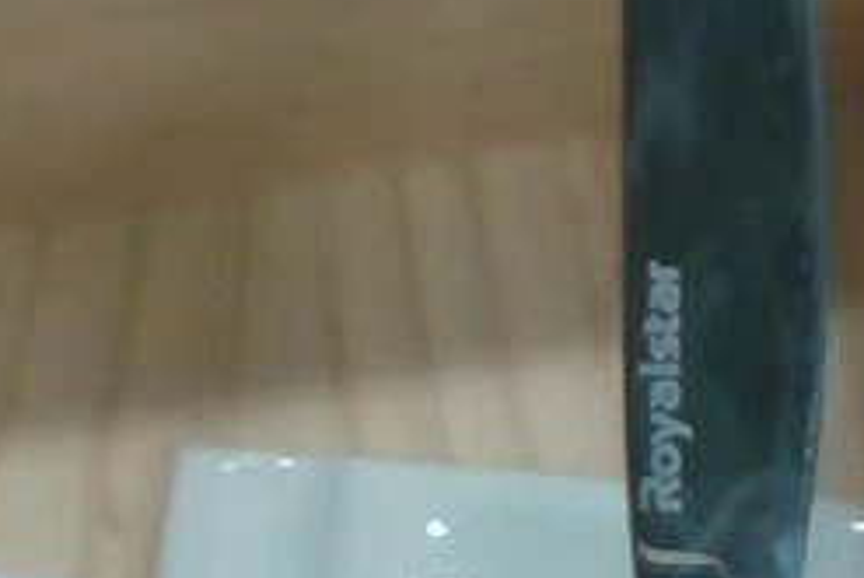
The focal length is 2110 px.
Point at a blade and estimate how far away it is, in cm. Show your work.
Position in the image: (704, 380)
Endpoints: (627, 331), (823, 331)
Apparent size = 823 - 627 = 196 px
Real size ≈ 1.6 cm
Distance = focal length · real size / apparent size = 2110 · 1.6 / 196 = 17.2 cm
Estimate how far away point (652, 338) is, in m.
0.173
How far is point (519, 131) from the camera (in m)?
0.330
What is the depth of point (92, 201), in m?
0.333
